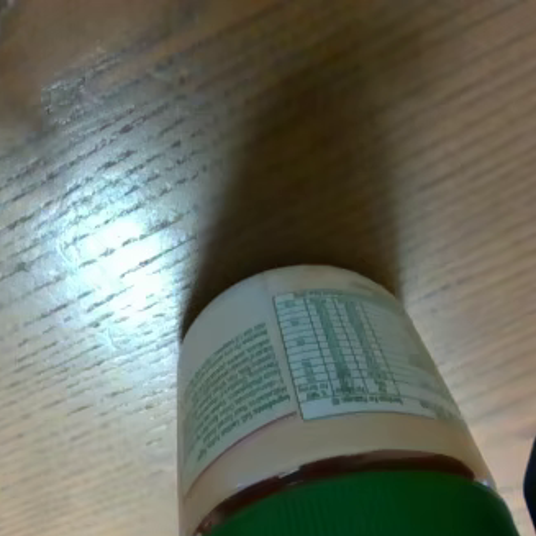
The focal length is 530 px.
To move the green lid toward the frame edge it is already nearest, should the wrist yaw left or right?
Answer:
left
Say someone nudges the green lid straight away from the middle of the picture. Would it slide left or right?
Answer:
right
